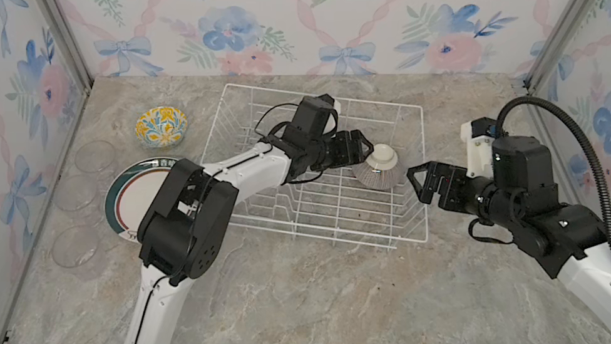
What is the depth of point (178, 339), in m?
0.834
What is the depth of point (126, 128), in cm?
112.7
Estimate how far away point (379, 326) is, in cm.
84.6
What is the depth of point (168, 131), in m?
1.110
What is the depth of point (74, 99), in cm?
122.5
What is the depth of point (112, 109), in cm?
117.5
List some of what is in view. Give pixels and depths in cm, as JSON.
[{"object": "clear glass", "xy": [94, 157], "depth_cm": 106.3}, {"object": "clear glass", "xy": [315, 230], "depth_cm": 87.2}]
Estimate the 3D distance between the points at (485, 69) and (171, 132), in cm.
82.5
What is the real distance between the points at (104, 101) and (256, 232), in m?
0.547
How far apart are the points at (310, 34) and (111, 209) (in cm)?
60.7
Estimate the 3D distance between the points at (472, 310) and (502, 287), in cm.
7.9
